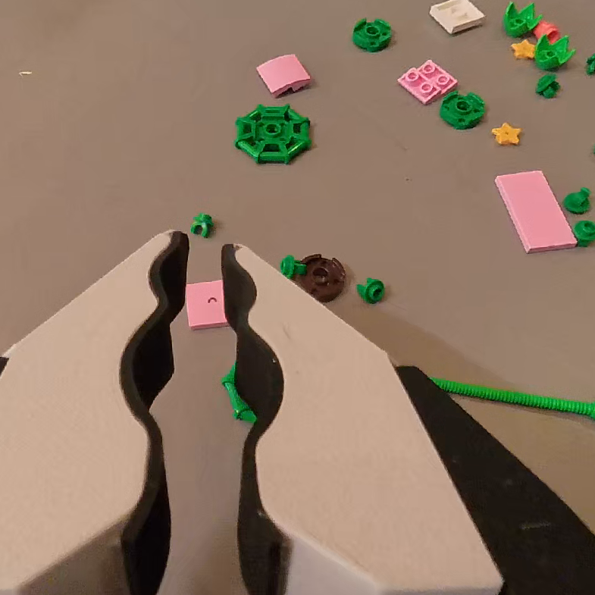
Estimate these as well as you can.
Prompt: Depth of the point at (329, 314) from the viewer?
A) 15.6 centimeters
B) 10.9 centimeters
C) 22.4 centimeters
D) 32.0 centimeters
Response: B)

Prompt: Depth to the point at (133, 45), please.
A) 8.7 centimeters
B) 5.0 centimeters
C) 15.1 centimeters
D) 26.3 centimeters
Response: D)

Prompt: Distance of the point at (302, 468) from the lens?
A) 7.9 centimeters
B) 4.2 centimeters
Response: A)

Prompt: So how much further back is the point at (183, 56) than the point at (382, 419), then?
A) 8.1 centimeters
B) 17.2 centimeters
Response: B)

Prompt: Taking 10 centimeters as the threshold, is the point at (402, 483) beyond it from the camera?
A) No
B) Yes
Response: A)

